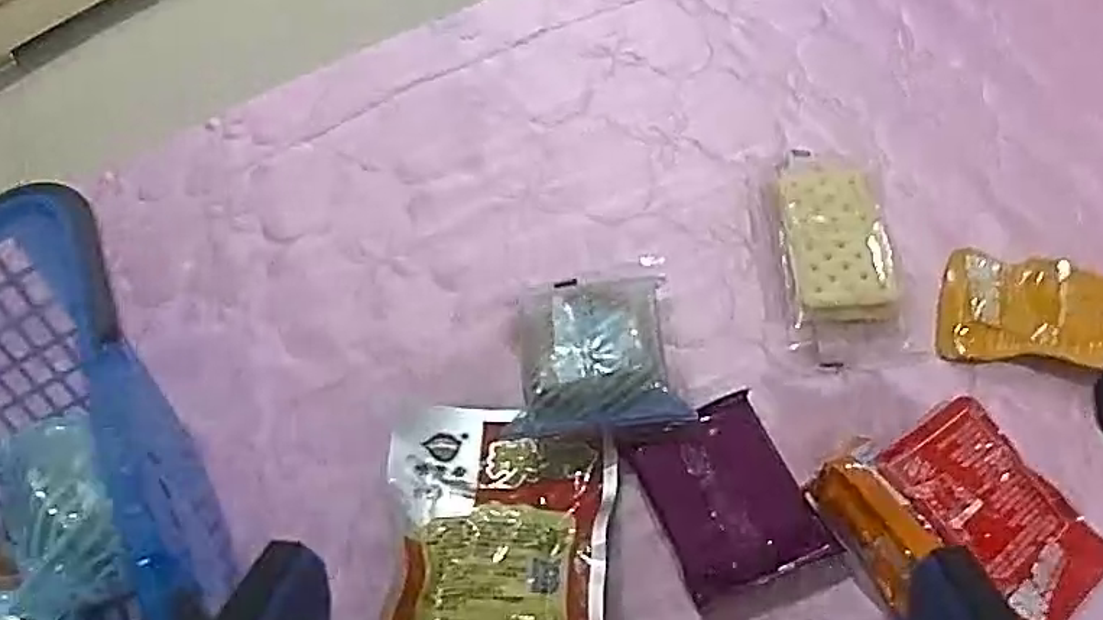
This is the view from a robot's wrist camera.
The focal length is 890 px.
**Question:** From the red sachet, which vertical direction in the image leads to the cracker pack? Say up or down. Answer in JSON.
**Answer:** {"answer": "up"}

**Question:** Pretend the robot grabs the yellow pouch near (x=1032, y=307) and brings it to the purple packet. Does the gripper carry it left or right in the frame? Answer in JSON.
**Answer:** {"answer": "left"}

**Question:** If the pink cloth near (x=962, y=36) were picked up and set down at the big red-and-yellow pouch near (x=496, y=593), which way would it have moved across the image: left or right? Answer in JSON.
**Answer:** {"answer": "left"}

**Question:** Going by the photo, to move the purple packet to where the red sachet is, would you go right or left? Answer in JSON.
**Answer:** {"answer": "right"}

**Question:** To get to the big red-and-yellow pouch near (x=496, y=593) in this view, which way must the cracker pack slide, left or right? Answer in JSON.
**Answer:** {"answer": "left"}

